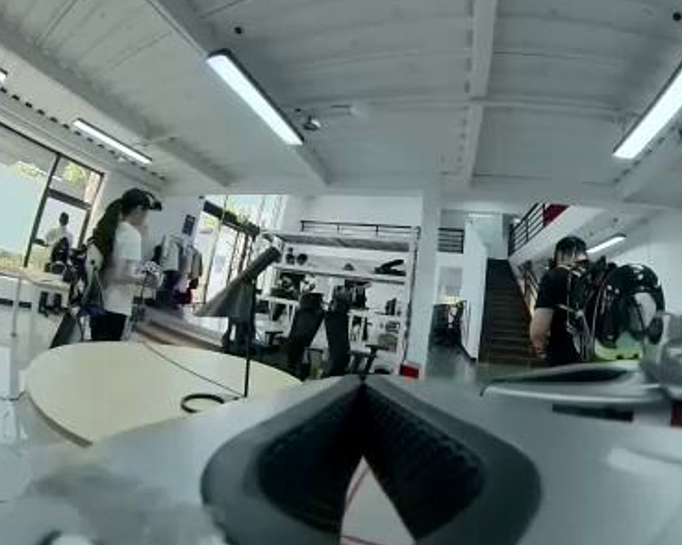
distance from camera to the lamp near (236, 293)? Roughly 0.73 m.
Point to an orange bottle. I can't tell, because I don't see any orange bottle.
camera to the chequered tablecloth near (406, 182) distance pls This image doesn't seem to have a chequered tablecloth in it.
